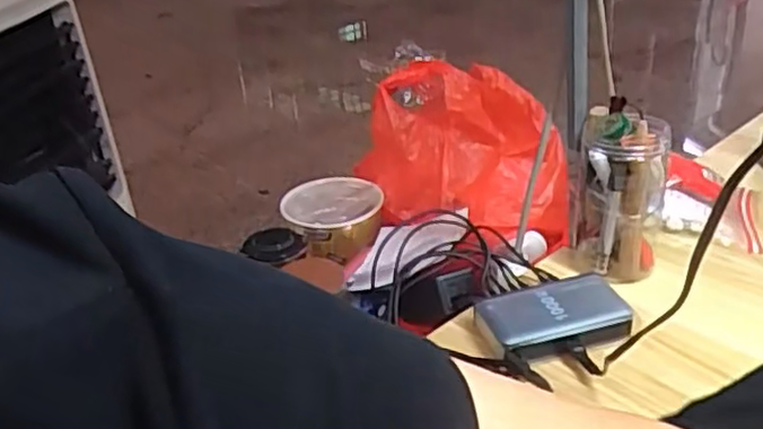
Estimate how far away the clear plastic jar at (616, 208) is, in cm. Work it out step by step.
Endpoints: (632, 113), (612, 281)
True size ~ 17.1 cm
Size in pixels = sqrt((632 - 612)**2 + (281 - 113)**2) = 169 px
Focal length ~ 740 px
Depth = focal length * true size / size in pixels = 740 * 17.1 / 169 = 74.9 cm
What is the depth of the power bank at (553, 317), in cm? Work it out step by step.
Endpoints: (483, 336), (624, 301)
True size ~ 13.2 cm
Size in pixels = sqrt((624 - 483)**2 + (336 - 301)**2) = 145 px
Depth = focal length * true size / size in pixels = 740 * 13.2 / 145 = 67.4 cm
